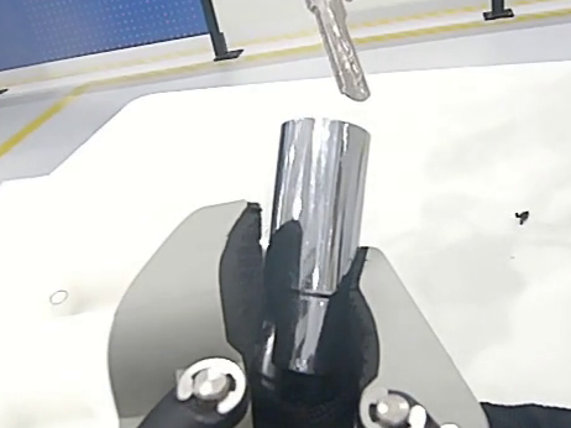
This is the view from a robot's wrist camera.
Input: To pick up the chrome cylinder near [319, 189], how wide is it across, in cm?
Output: 1.8
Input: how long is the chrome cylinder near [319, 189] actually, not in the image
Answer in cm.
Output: 5.0
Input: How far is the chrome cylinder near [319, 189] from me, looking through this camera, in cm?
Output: 11.8
